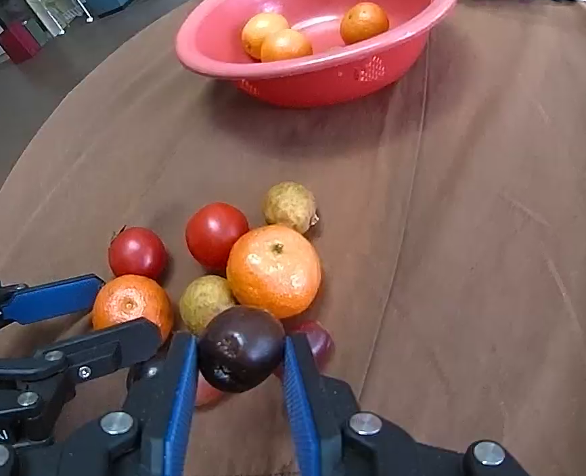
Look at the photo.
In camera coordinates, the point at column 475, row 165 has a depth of 199 mm.
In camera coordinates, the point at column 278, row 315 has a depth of 166 mm.
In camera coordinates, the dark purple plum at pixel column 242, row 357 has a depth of 111 mm.
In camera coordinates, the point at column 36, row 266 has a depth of 260 mm.
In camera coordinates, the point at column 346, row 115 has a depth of 247 mm.
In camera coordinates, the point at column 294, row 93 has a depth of 228 mm.
